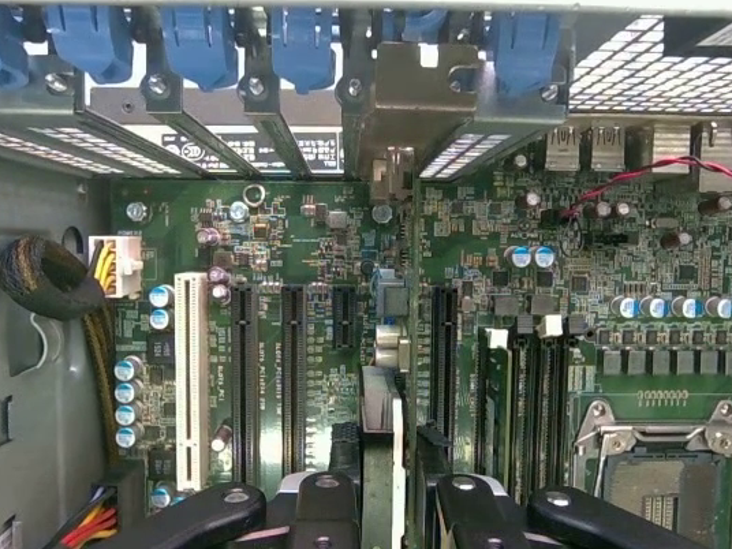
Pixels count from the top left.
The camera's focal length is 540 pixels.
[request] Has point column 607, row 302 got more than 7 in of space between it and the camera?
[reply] yes
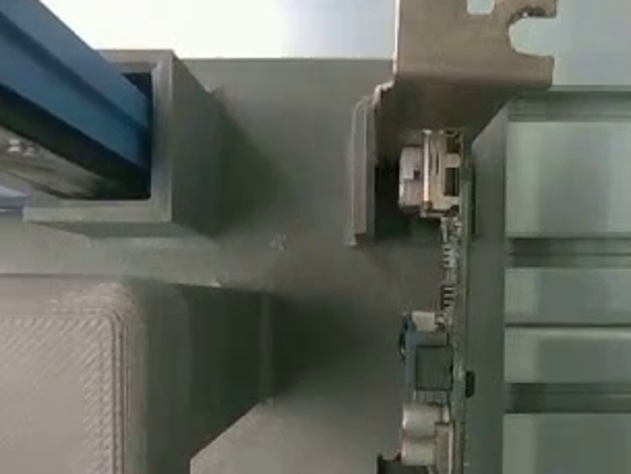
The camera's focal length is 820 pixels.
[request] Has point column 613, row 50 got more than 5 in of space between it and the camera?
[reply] yes
